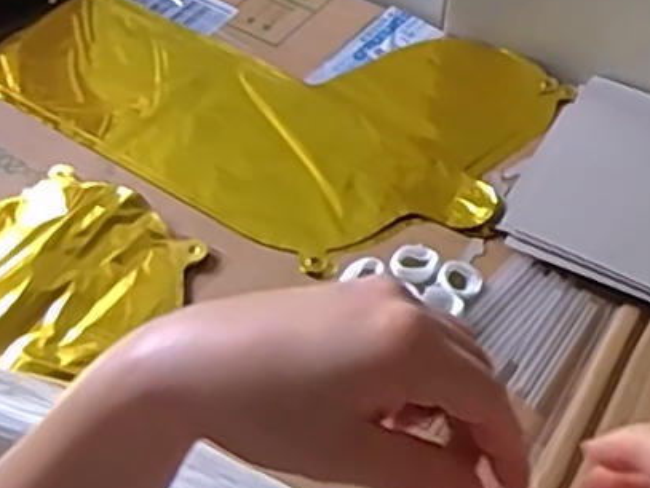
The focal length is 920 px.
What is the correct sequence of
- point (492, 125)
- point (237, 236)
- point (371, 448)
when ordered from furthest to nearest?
point (492, 125) → point (237, 236) → point (371, 448)

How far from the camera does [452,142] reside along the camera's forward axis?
2.045 ft

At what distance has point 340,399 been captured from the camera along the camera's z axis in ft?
0.92

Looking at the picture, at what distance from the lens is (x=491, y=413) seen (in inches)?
11.75

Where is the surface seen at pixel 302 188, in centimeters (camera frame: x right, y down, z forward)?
(-1.4, -3.6, 58.9)

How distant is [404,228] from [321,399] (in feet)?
1.00

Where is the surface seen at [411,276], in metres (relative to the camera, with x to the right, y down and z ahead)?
(0.051, 0.018, 0.547)

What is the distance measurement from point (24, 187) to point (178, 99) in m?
0.12

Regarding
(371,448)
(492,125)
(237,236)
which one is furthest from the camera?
(492,125)

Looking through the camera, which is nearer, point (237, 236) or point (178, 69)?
point (237, 236)

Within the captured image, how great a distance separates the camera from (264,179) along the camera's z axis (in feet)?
1.95

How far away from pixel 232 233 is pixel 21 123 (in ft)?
0.57

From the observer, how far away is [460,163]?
0.61 metres

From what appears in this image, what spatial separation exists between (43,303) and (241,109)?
192mm

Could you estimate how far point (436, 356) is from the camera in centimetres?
28.5

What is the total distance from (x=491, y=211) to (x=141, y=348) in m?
0.34

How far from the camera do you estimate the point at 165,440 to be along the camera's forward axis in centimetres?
30.3

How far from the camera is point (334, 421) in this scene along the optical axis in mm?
284

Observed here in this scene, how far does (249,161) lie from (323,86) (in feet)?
0.32

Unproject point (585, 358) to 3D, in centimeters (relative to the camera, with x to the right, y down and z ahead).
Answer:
(14.7, 6.3, 52.7)

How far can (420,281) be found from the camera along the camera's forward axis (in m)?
0.55

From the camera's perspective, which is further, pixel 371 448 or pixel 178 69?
pixel 178 69

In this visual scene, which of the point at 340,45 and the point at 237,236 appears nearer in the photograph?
the point at 237,236
